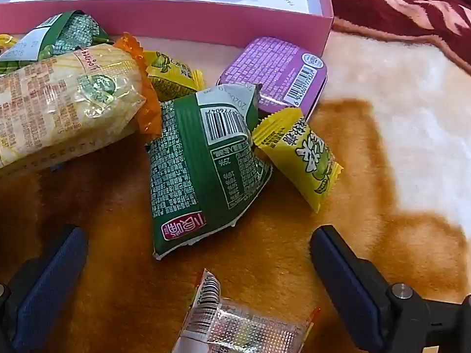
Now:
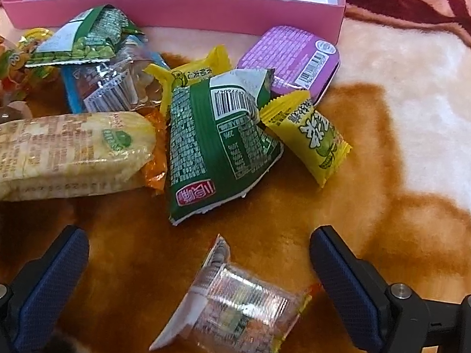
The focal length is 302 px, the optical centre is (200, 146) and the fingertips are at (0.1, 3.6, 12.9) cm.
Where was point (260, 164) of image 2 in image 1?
[252, 191]
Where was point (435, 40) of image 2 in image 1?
[418, 52]
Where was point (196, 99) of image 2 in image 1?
[184, 119]
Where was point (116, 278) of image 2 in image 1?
[95, 321]
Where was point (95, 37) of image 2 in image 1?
[64, 46]
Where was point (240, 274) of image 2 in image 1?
[238, 313]
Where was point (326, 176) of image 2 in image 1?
[321, 201]
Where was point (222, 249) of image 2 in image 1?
[212, 287]
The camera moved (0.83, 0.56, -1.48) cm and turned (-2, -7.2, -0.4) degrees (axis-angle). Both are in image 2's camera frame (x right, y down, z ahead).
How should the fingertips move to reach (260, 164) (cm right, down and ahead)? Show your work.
Match in image 1: (252, 191)
Lens distortion: small
With the camera's turn undone = (252, 191) rotated by (2, 7.2, 0.4) degrees = (292, 182)
Parallax in x = 292 - 260 = 32 px
Pixels from centre = 292 - 200 = 92 px
Depth = (focal length * move right - pixels from centre * move ahead) / parallax = (302 * 0.83 - 92 * (-1.48)) / 32 = (250.66 - (-136.16)) / 32 = 386.82 / 32 = 12.1 cm
Right of the camera = (x - centre x) * depth / focal length = (260 - 200) * 12.1 / 302 = 2.4 cm
Down from the camera = (y - centre y) * depth / focal length = (164 - 146) * 12.1 / 302 = 0.7 cm
Offset = (right, down, depth) - fingertips = (2.4, 0.7, 12.1) - (0.1, 3.6, 12.9) = (2.3, -2.9, -0.8) cm
Between the fingers? no
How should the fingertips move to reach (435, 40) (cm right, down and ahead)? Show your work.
Match in image 1: (418, 52)
Lens distortion: too large to triangulate
Depth by eye ≈ 17.7 cm
Right of the camera ≈ 19.0 cm
Down from the camera ≈ -8.5 cm
Offset = (right, down, depth) - fingertips = (19.0, -8.5, 17.7) - (0.1, 3.6, 12.9) = (18.9, -12.1, 4.8) cm
Between the fingers? no
